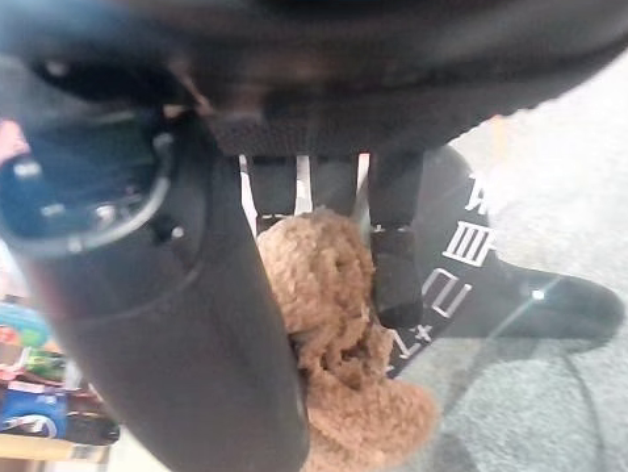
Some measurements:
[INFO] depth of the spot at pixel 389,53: 0.05 m
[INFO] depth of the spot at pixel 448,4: 0.05 m
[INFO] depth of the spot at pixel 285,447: 0.08 m
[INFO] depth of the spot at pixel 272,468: 0.08 m
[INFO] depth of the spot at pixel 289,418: 0.08 m
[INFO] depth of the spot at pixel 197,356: 0.06 m
